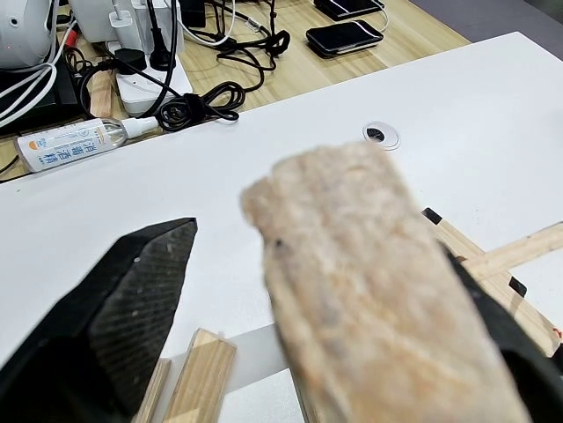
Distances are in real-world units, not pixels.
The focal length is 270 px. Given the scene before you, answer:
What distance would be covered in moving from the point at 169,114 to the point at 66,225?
0.555 feet

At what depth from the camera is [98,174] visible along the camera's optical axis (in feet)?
0.953

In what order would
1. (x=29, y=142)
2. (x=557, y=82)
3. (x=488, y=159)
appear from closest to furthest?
(x=29, y=142) < (x=488, y=159) < (x=557, y=82)

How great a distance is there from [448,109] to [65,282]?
1.877ft

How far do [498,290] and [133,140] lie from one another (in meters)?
0.446

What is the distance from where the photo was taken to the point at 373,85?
45.5 centimetres

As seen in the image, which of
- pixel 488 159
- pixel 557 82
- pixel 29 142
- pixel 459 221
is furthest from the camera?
pixel 557 82

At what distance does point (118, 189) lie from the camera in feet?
0.936

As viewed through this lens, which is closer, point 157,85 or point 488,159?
point 157,85

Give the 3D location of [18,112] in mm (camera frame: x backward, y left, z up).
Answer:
(-288, 287, 115)

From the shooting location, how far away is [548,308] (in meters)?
0.295

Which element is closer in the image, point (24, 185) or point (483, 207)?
point (24, 185)

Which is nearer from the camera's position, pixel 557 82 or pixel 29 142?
pixel 29 142

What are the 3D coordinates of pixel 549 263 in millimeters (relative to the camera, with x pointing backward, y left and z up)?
(-326, -332, -56)

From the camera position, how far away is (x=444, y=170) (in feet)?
1.243

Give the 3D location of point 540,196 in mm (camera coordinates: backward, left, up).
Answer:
(-381, -374, 31)

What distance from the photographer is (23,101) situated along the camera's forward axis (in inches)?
11.66

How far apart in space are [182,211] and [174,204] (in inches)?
0.49

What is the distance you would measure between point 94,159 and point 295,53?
377 millimetres

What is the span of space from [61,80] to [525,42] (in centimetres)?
97.8

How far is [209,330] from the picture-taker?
0.233 m

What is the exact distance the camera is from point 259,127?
365 mm

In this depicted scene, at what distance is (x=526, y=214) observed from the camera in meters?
0.361
